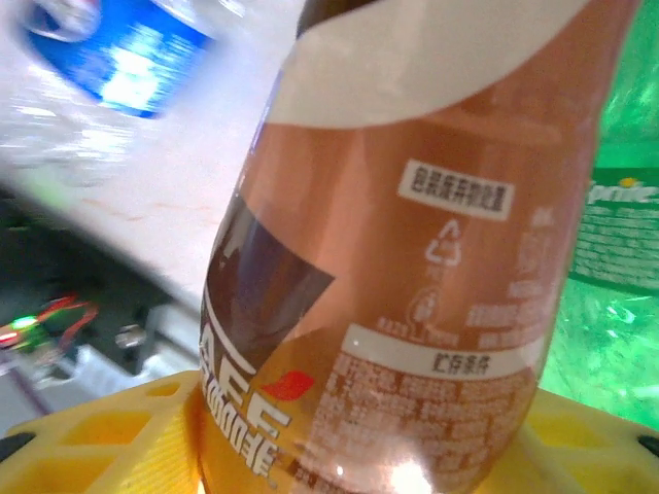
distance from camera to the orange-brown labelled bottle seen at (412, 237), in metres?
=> 0.042 m
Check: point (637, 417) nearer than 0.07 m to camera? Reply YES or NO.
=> NO
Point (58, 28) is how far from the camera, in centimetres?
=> 13.2 cm
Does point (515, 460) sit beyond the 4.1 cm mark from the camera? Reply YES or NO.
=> YES
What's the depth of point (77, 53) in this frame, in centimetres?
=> 13.5 cm
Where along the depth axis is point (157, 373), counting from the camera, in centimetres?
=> 26.3 cm
